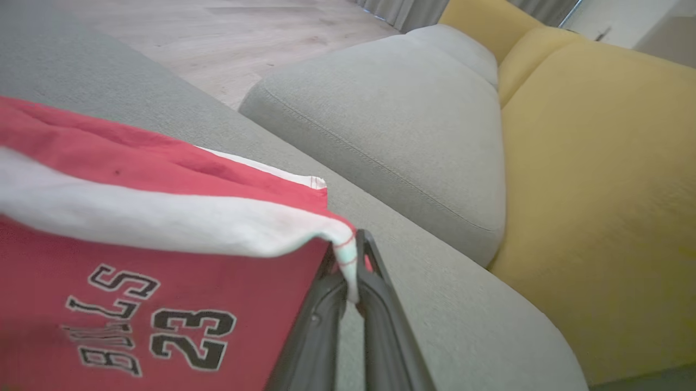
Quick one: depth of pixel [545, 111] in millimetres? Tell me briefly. The depth of pixel [545, 111] is 736 mm.
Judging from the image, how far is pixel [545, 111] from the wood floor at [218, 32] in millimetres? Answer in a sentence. The Euclidean distance from pixel [545, 111] to the wood floor at [218, 32] measures 1437 mm.
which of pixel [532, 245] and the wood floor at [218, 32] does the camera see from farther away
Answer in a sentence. Depth comparison of pixel [532, 245] and the wood floor at [218, 32]: the farther is the wood floor at [218, 32].
